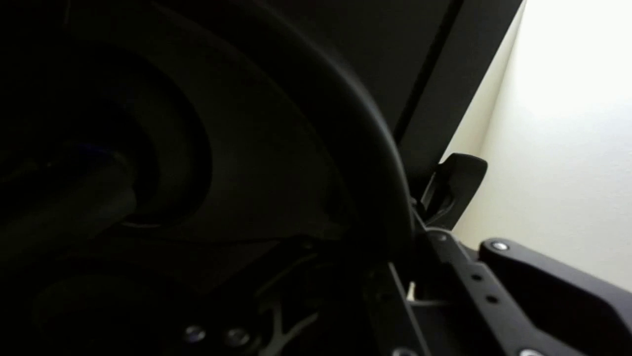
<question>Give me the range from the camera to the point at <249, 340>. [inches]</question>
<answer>I'd estimate 3.3 inches.</answer>
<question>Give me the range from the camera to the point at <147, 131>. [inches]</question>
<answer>I'd estimate 8.3 inches.</answer>
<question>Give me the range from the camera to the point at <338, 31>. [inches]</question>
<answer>I'd estimate 7.9 inches.</answer>
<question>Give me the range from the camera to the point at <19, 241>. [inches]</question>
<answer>I'd estimate 6.3 inches.</answer>
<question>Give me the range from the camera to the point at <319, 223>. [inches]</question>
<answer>I'd estimate 10.5 inches.</answer>
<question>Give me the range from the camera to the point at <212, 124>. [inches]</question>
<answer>I'd estimate 8.6 inches.</answer>
